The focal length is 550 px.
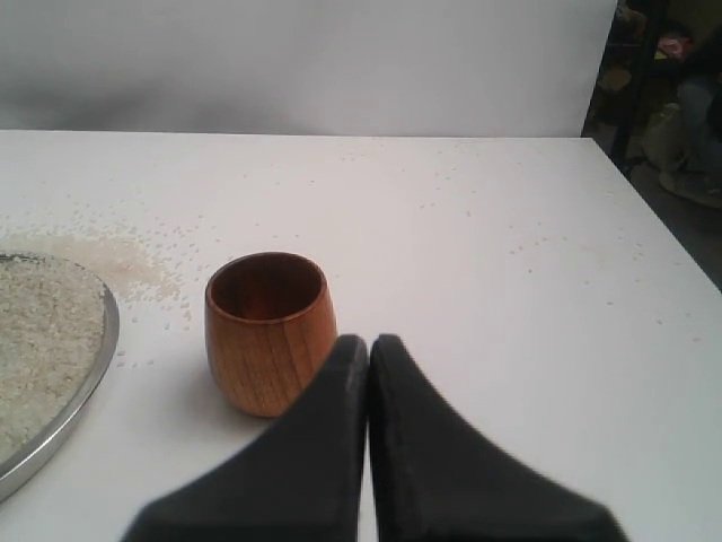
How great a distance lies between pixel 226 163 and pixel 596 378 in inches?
17.12

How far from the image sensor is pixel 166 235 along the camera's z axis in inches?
19.26

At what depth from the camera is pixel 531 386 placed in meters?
0.351

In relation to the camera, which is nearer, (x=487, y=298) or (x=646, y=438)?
(x=646, y=438)

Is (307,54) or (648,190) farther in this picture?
(648,190)

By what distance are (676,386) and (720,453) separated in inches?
1.94

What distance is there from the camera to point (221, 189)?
564 millimetres

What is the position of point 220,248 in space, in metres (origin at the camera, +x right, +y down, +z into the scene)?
(-0.118, 0.001, 0.473)

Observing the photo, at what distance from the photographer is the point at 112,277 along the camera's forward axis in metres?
0.438

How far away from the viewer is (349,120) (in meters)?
0.715

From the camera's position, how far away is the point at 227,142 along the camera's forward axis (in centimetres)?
66.4

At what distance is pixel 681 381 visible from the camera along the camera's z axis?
357 mm

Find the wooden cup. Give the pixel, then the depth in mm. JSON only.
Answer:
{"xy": [267, 332], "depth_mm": 286}

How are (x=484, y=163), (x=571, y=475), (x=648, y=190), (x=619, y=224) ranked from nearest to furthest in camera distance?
1. (x=571, y=475)
2. (x=619, y=224)
3. (x=484, y=163)
4. (x=648, y=190)

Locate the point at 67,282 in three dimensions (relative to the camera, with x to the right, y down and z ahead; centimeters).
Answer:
(-19.3, 2.3, 36.9)

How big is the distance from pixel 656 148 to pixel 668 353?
2519 millimetres

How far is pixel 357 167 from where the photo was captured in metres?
0.615

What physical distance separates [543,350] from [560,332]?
0.082 feet
